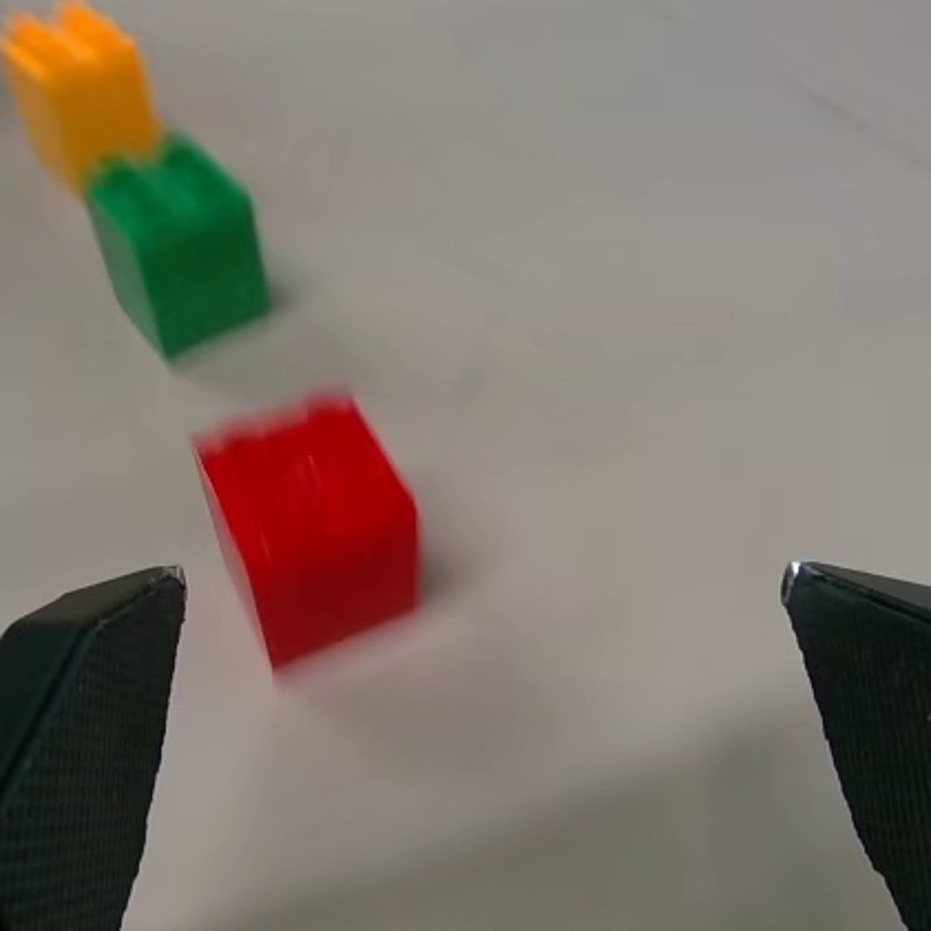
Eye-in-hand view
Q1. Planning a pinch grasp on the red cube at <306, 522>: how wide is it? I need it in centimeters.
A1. 3.3 cm

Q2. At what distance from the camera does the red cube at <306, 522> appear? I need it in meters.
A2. 0.151 m

